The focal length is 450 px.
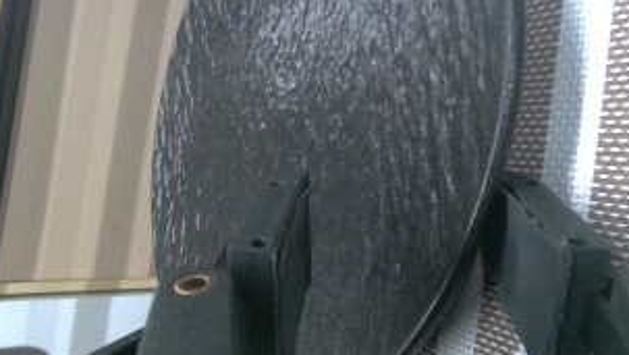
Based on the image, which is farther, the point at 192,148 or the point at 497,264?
the point at 192,148

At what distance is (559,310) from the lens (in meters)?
0.064

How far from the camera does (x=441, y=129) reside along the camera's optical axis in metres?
0.105

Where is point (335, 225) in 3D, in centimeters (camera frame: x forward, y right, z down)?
(14.1, 0.7, 1.5)

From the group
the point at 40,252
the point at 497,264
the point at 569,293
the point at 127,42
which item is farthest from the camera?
the point at 127,42

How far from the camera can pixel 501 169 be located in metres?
0.077

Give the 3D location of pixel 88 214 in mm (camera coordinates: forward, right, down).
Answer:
(1151, -550, 92)

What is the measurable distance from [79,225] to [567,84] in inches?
48.20

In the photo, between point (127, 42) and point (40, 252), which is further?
point (127, 42)

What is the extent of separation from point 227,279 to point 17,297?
121.2 centimetres

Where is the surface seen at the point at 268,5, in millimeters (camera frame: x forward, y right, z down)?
(191, -19, -72)

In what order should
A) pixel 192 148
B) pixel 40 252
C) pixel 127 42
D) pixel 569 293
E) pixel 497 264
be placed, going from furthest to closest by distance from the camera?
1. pixel 127 42
2. pixel 40 252
3. pixel 192 148
4. pixel 497 264
5. pixel 569 293

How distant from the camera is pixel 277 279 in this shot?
7.5cm

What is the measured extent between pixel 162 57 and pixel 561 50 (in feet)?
4.156

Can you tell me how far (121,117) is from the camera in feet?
3.907

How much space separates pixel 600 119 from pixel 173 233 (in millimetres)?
187

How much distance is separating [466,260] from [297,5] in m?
0.128

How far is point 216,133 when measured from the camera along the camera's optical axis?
216mm

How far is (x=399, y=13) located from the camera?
127 mm

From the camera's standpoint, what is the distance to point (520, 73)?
3.30 inches

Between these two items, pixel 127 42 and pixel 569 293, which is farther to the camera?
pixel 127 42

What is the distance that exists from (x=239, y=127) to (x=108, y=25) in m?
1.114

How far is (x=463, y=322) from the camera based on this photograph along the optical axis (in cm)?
10.9
